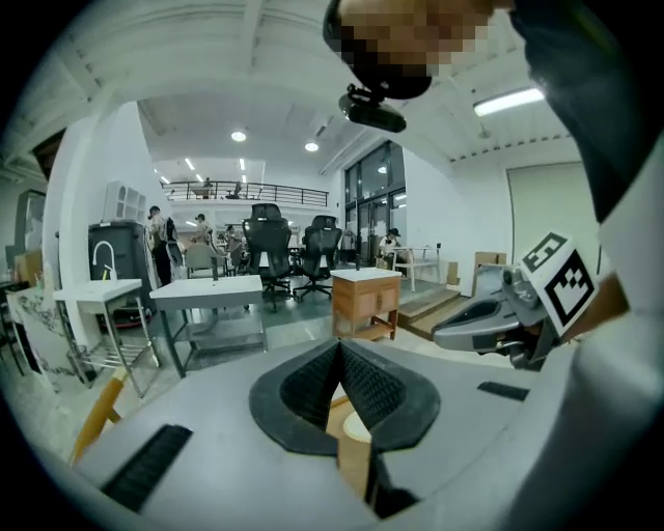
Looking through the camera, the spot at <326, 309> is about 1.76 m away.
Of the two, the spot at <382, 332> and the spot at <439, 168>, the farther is the spot at <439, 168>.
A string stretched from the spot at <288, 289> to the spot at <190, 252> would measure 1.42 m.
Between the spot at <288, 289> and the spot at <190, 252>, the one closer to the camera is the spot at <190, 252>.
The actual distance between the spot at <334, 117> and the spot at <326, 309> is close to 5.52 m.
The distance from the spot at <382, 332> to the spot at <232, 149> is 7.00 m.
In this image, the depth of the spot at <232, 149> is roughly 4.31 m.
